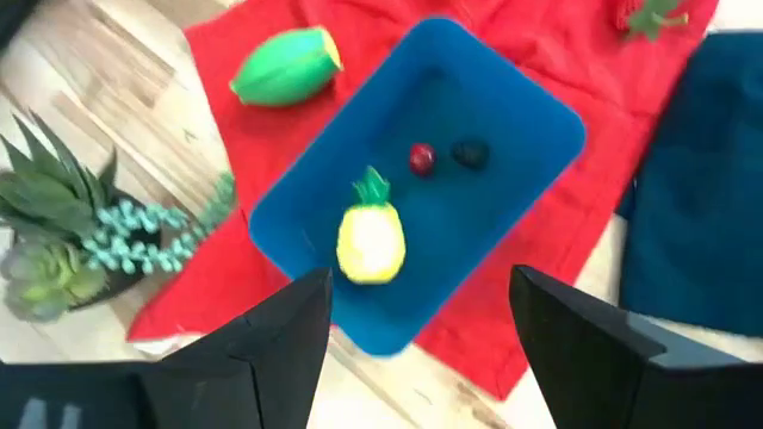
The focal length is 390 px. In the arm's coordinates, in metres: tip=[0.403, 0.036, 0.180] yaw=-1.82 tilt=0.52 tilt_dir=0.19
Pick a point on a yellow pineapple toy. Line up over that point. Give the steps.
Yellow pineapple toy: at (372, 240)
Where the gripper would land: (461, 267)
Gap right in the picture ≈ -0.054 m
Gap up in the picture ≈ 0.017 m
Picture right, in the arm's axes = (cos(yaw), sin(yaw)) = (cos(-1.82), sin(-1.82)) = (-0.247, -0.969)
Picture up, in the arm's axes = (-sin(yaw), cos(yaw)) = (0.969, -0.247)
Move = gap right × picture right + gap up × picture up = -0.054 × (-0.247, -0.969) + 0.017 × (0.969, -0.247) = (0.030, 0.048) m
New position = tip + move = (0.403, 0.036) + (0.030, 0.048) = (0.433, 0.084) m
Distance to move = √(0.030² + 0.048²) = 0.057 m
Already lined up (within 0.02 m)? 0.057 ≥ 0.02, so no
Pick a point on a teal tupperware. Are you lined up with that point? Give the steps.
Teal tupperware: at (513, 109)
Where the gripper would land: (461, 267)
Gap right in the picture ≈ 0.037 m
Gap up in the picture ≈ 0.107 m
Picture right, in the arm's axes = (cos(yaw), sin(yaw)) = (cos(-1.82), sin(-1.82)) = (-0.247, -0.969)
Picture up, in the arm's axes = (-sin(yaw), cos(yaw)) = (0.969, -0.247)
Move = gap right × picture right + gap up × picture up = 0.037 × (-0.247, -0.969) + 0.107 × (0.969, -0.247) = (0.095, -0.062) m
New position = tip + move = (0.403, 0.036) + (0.095, -0.062) = (0.498, -0.026) m
Distance to move = √(0.095² + (-0.062)²) = 0.113 m
Lined up (within 0.02 m)? 0.113 ≥ 0.02, so no
